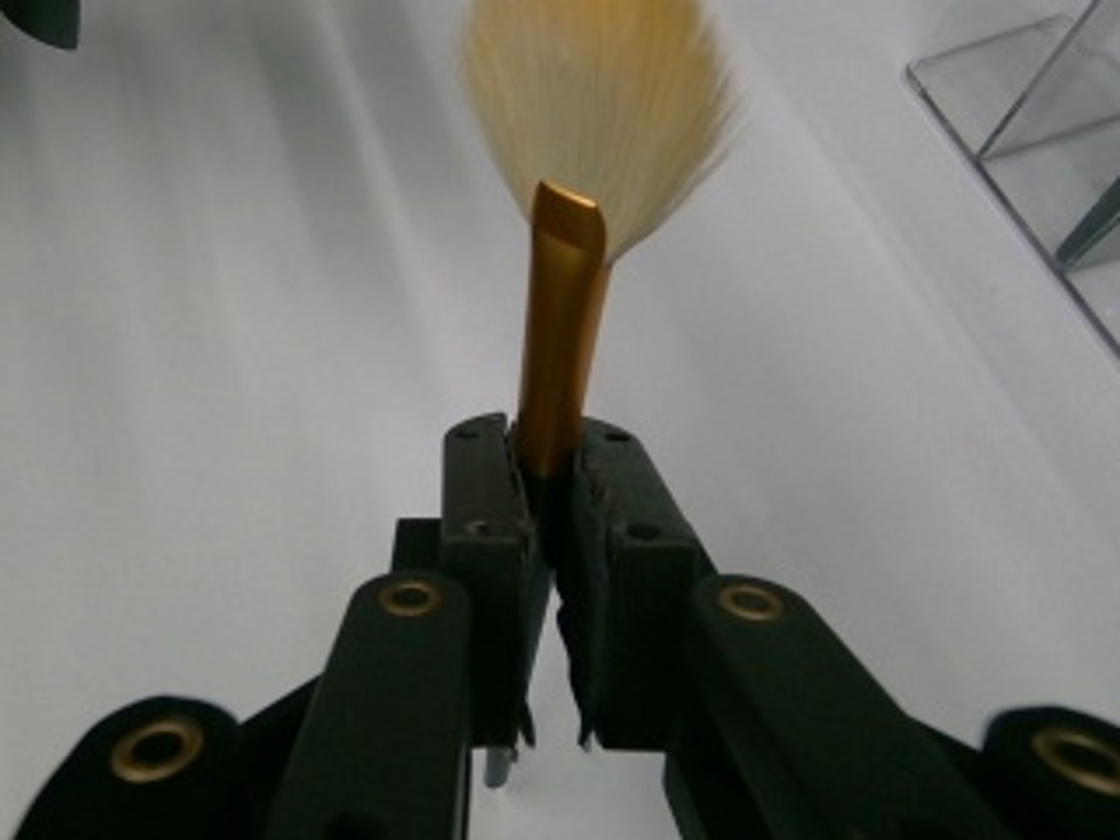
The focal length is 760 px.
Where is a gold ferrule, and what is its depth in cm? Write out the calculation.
Location: (561, 316)
Endpoints: (554, 482), (575, 192)
Size in pixels = √((575 - 554)² + (482 - 192)²) = 291 px
Actual size ≈ 3.5 cm
Depth = focal length × actual size / size in pixels = 760 × 3.5 / 291 = 9.1 cm
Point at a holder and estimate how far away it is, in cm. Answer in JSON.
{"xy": [1100, 194], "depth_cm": 19.3}
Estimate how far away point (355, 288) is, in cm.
23.3
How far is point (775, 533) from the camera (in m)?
0.190
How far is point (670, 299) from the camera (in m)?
0.219
